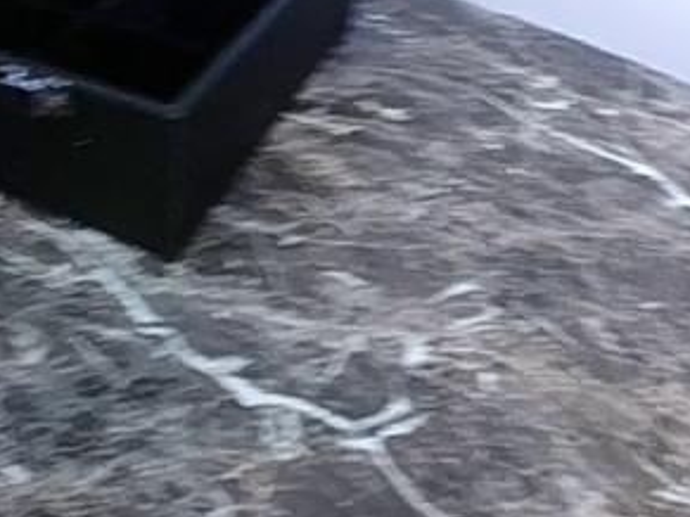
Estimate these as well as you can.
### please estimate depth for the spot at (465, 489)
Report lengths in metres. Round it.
~0.29 m

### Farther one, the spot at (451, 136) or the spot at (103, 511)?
the spot at (451, 136)

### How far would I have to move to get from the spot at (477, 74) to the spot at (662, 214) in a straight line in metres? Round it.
~0.14 m

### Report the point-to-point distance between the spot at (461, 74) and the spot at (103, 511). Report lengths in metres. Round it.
~0.34 m

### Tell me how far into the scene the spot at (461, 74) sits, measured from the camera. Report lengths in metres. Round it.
~0.49 m

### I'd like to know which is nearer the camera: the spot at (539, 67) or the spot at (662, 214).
the spot at (662, 214)

